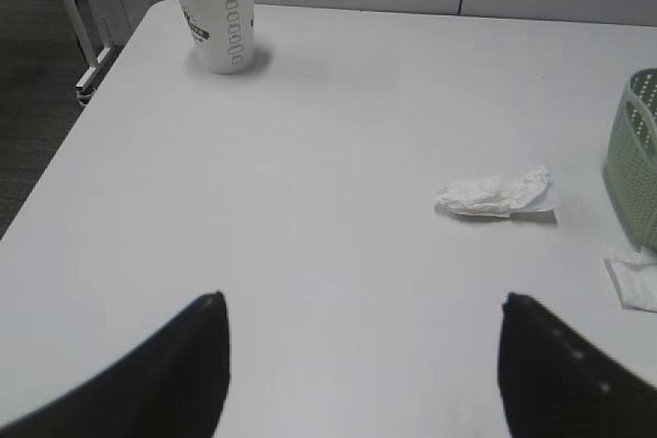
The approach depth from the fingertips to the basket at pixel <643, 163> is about 0.295 m.
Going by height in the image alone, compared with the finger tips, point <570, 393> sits lower.
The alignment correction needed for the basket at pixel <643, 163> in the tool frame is 0.215 m to the right and 0.051 m down.
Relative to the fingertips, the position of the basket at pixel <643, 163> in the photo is higher.
